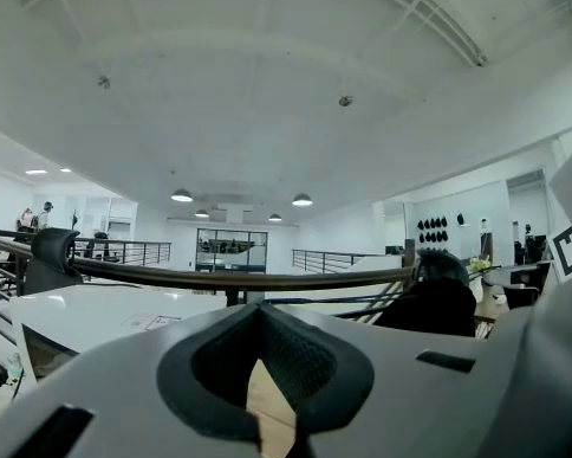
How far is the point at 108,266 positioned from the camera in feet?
1.757

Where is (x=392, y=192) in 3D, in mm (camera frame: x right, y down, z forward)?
(2101, -681, 3273)

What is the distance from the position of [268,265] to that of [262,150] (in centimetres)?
455.2

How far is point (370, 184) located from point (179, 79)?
13.122 feet

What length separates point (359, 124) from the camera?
9.855ft

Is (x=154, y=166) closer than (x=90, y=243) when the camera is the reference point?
No

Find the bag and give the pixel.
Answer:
[434,311]

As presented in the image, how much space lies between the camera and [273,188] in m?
5.372

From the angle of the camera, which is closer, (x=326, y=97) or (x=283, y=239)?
(x=326, y=97)

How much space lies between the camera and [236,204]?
20.322 ft

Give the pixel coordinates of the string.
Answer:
(348,296)

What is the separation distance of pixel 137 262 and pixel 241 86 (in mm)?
5186

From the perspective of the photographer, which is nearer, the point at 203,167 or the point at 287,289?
the point at 287,289

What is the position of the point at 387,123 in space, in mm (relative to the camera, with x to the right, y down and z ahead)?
(1997, -1950, 2945)

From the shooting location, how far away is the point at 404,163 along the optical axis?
2.865 m

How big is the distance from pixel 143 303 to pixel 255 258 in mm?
6708

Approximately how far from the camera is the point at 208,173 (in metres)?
4.239

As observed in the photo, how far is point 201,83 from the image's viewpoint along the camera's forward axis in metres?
1.902

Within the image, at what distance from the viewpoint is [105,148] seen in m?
2.046
